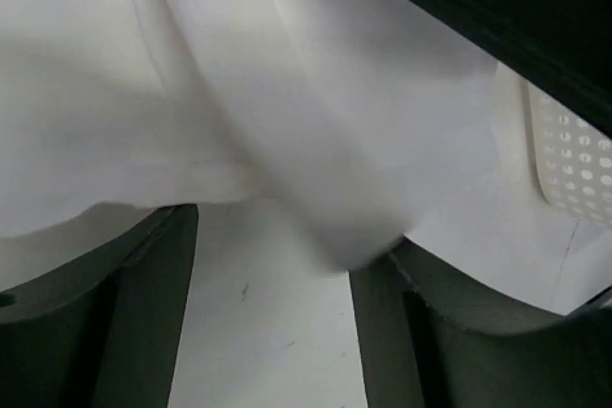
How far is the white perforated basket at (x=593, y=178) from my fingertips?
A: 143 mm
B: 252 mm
B
